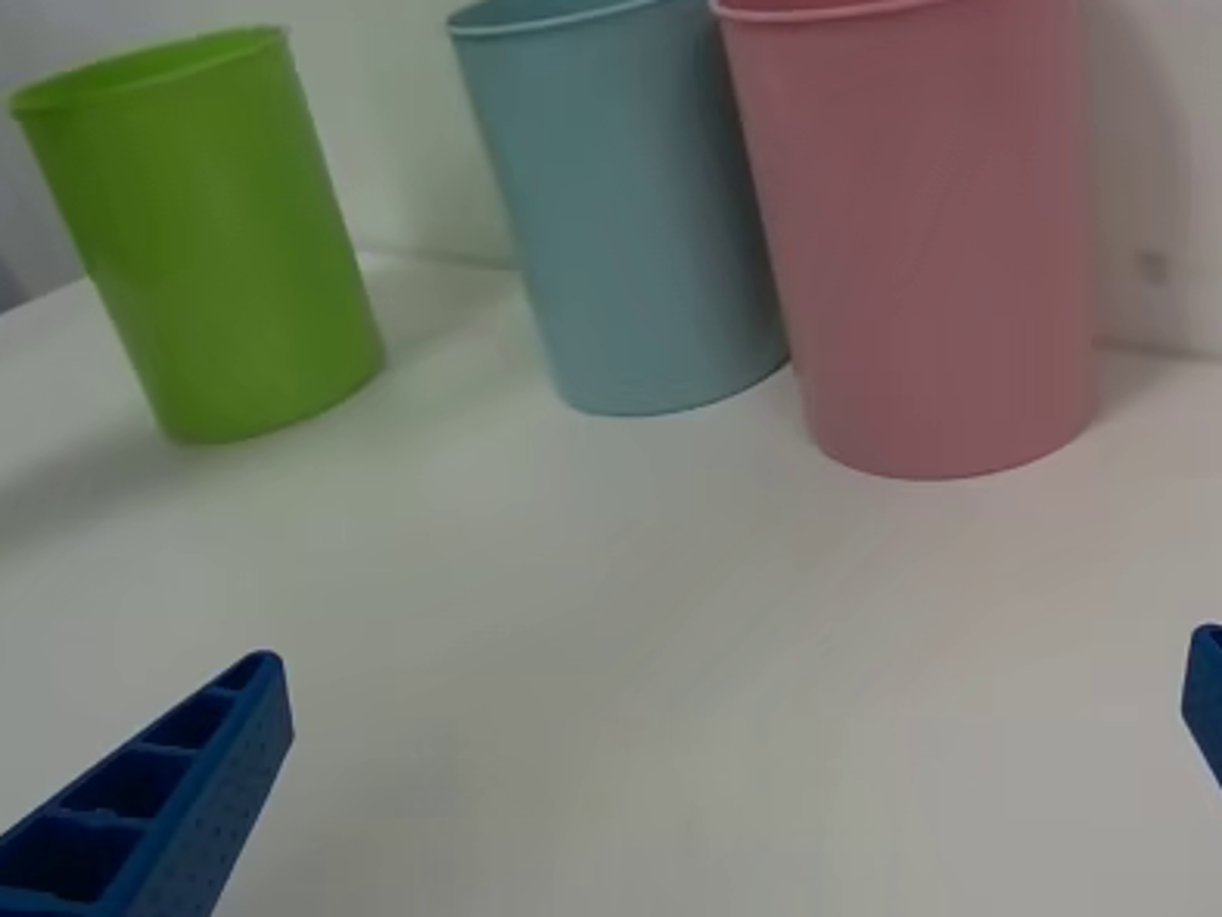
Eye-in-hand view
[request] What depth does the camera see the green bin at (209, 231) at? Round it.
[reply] 27in.
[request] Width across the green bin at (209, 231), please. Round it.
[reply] 6in.
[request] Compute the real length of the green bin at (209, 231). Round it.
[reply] 10in.
